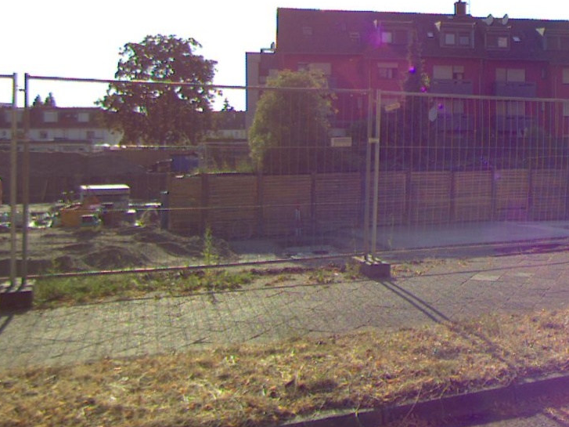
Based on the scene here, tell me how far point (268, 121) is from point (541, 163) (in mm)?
18398

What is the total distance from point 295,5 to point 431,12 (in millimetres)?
12036

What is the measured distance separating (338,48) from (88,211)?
1254 inches

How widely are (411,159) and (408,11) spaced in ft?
76.9

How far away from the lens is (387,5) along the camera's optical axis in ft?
223

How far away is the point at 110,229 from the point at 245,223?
9466mm

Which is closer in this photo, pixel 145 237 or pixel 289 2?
pixel 145 237

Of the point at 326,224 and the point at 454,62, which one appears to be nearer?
the point at 326,224

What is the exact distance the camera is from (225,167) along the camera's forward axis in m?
44.1

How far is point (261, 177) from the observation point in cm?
4411

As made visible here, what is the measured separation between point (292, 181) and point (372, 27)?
23506 mm

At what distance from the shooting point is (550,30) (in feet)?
210

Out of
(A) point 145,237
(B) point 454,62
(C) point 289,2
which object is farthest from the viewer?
(C) point 289,2

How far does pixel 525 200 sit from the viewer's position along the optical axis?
162ft

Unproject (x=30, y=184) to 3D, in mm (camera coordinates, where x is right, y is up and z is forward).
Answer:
(-22249, 2837, 77507)

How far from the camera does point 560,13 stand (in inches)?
2716

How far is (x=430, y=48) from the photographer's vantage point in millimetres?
62918

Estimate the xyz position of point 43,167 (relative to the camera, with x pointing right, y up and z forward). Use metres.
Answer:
(-21.81, 4.43, 79.52)

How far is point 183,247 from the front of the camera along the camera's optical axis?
3387 cm

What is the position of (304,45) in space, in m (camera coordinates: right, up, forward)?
(1.51, 12.77, 61.91)

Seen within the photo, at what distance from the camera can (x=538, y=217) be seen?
148 feet

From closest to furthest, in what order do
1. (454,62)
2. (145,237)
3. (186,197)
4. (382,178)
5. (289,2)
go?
(145,237) < (186,197) < (382,178) < (454,62) < (289,2)

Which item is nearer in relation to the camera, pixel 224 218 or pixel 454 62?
pixel 224 218
